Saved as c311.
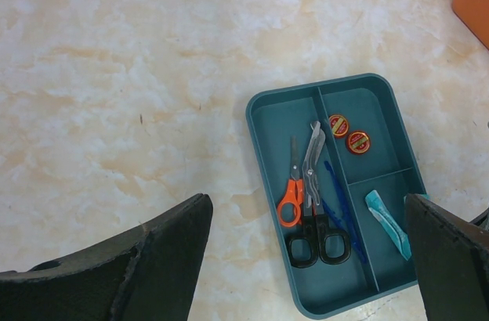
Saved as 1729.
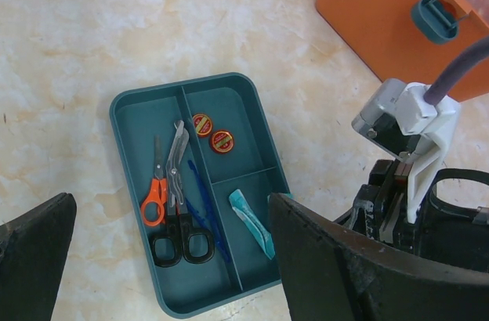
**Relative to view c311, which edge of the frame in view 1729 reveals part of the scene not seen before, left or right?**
right

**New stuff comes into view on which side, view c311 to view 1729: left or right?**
right

